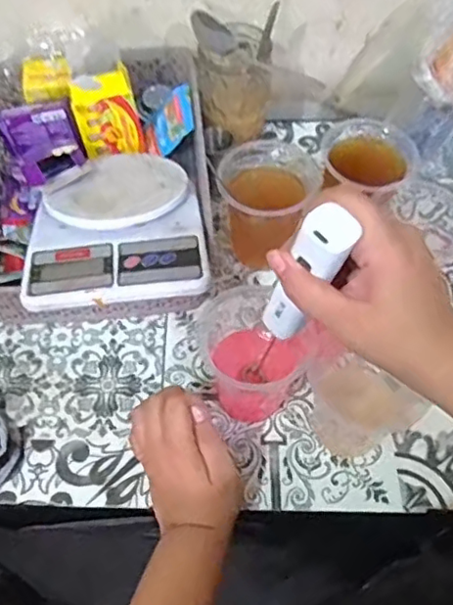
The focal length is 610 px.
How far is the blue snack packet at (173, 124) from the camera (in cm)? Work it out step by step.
Edges: (191, 94), (148, 151)
Physical size ~ 7.7 cm
Size in the image = sqrt((191 - 148)**2 + (151 - 94)**2) = 71 px
Depth = focal length * physical size / size in the image = 610 * 7.7 / 71 = 66.2 cm
